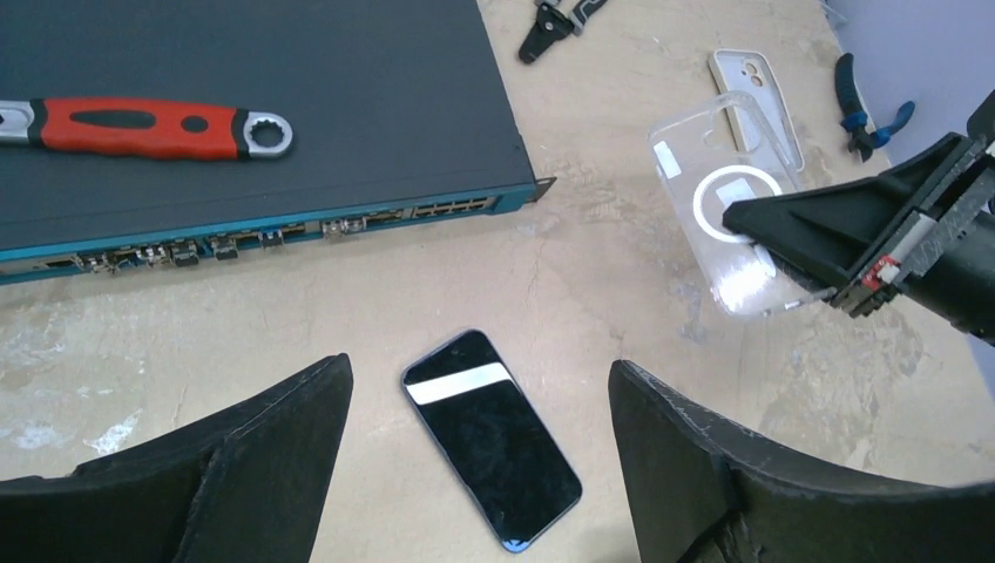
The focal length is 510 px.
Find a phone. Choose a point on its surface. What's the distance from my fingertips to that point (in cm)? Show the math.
Where the fingertips would meet: at (478, 368), depth ≈ 14.8 cm
Phone: at (492, 440), depth ≈ 35.3 cm
Forward = object depth - fingertip depth = 35.3 - 14.8 = 20.5 cm
Right of the fingertips ≈ -0.1 cm
Down from the fingertips ≈ 8.4 cm
Distance = √(forward² + right² + down²) = √(20.5² + (-0.1)² + 8.4²) = 22.2 cm
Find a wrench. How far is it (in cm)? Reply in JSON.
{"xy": [141, 127], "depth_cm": 29.2}
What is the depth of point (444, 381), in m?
0.35
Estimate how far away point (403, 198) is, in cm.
34.6
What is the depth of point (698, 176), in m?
0.34
